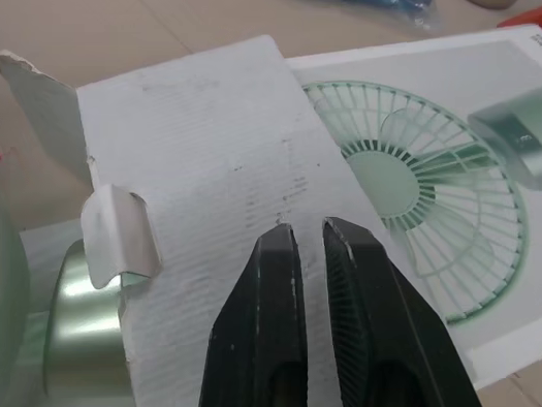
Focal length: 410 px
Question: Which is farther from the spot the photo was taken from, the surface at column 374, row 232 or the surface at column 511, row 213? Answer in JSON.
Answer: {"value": "surface at column 511, row 213"}

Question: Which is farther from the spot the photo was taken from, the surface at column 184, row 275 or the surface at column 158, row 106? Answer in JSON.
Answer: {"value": "surface at column 158, row 106"}

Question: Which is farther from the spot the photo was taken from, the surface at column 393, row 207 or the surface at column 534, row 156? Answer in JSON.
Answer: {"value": "surface at column 534, row 156"}

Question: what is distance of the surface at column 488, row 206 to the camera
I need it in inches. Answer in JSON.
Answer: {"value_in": 5.7}

